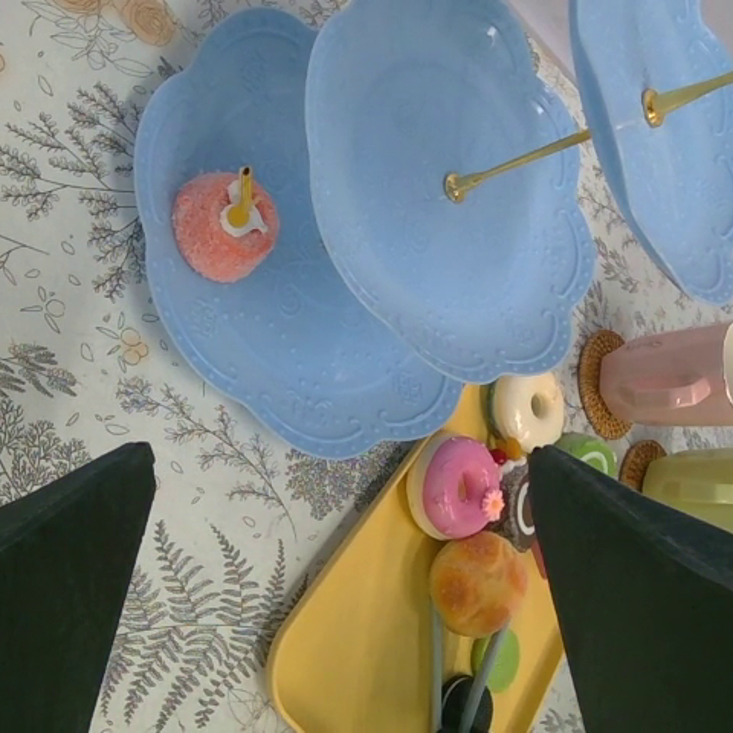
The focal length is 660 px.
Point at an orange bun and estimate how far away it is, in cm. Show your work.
Position in the image: (475, 571)
Opposite edges: (435, 605), (522, 562)
Size in the image = √((522 − 435)² + (605 − 562)²) = 97 px
Real size ≈ 6.1 cm
Depth = focal length × real size / size in the image = 660 × 6.1 / 97 = 41.5 cm
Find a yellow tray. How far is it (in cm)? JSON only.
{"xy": [350, 648], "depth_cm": 38.4}
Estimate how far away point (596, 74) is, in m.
0.197
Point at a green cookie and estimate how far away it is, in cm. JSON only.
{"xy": [507, 657], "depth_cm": 46.3}
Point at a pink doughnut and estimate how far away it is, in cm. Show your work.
Position in the image: (454, 480)
Opposite edges: (447, 433), (460, 538)
Size in the image = √((460 − 447)² + (538 − 433)²) = 106 px
Real size ≈ 6.5 cm
Depth = focal length × real size / size in the image = 660 × 6.5 / 106 = 40.5 cm
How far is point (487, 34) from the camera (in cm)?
33.0
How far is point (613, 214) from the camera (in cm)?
63.5
